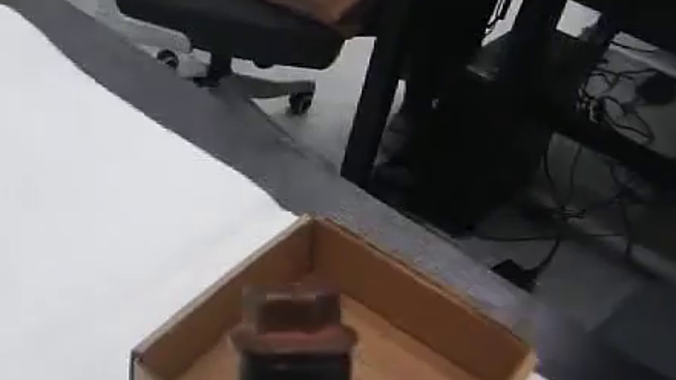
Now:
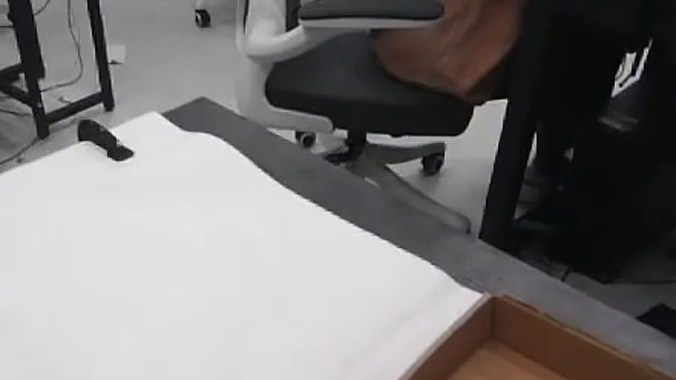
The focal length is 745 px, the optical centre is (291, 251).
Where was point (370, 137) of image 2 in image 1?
[235, 65]
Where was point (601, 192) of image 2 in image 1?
[462, 143]
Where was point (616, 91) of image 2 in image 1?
[486, 40]
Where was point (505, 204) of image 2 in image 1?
[366, 146]
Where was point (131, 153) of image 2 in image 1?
out of view
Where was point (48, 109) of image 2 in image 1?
out of view
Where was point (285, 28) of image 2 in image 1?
out of view
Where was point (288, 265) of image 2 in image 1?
[77, 165]
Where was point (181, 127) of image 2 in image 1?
out of view
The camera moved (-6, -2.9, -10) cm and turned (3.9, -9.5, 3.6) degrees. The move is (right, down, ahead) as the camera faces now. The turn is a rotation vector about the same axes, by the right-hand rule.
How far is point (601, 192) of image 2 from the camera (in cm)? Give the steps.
Same point in image 1: (462, 143)
Lens distortion: small
Corrected for the turn = (462, 143) rotated by (-3.9, 9.5, -3.6) degrees = (590, 175)
Shift in y = 175 − 192 = -17 px
Pixels from centre = 175 − 251 = -76 px
Depth = (focal length × move down − pixels from centre × move ahead) / shift = (745 × (-2.9) − (-76) × (-10)) / (-17) = (-2160.5 − 760) / (-17) = -2920.5 / (-17) = 171.8 cm
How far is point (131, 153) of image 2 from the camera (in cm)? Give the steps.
Same point in image 1: out of view, so can't triangulate
Depth ≈ 77.2 cm
